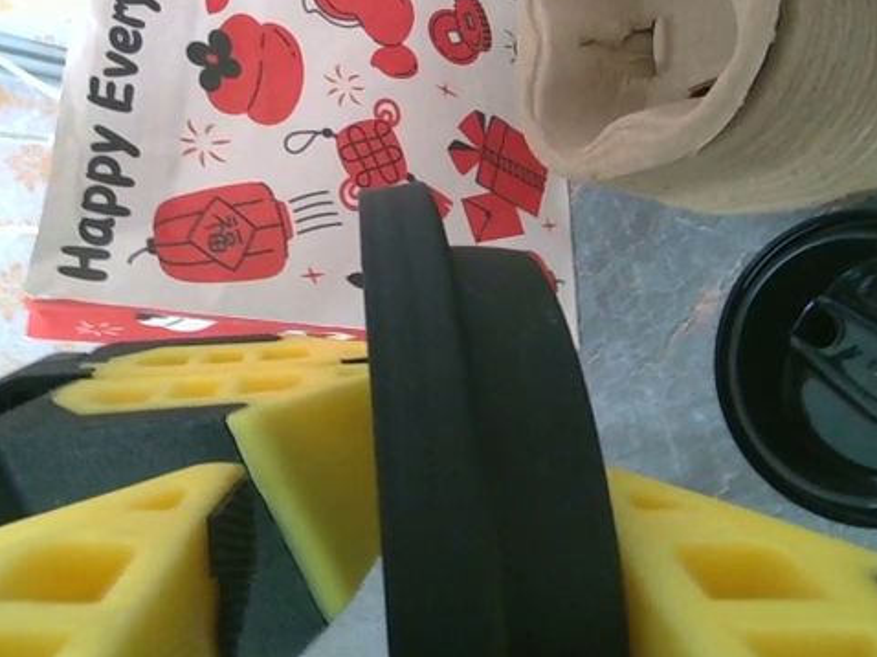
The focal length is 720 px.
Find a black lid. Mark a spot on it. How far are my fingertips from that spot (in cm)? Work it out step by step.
Where the fingertips would meet: at (404, 495), depth ≈ 9.3 cm
Black lid: at (848, 342), depth ≈ 22.0 cm
Forward = object depth − fingertip depth = 22.0 − 9.3 = 12.7 cm
Right of the fingertips ≈ 13.8 cm
Down from the fingertips ≈ 0.1 cm
Distance = √(forward² + right² + down²) = √(12.7² + 13.8² + 0.1²) = 18.8 cm
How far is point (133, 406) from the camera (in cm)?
11.4
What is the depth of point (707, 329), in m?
0.315
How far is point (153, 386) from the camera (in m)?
0.124
